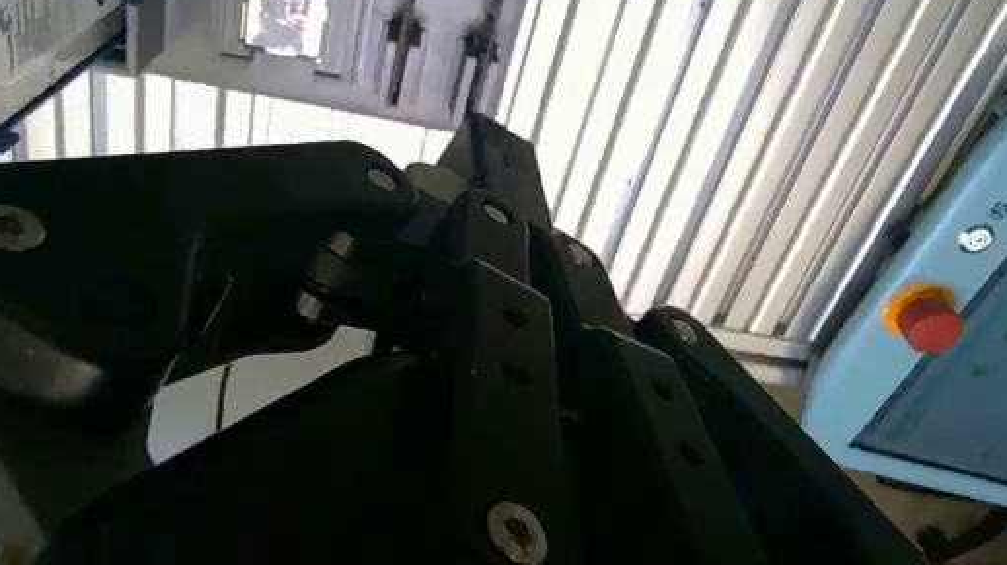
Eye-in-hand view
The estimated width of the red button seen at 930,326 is 0.030 meters.
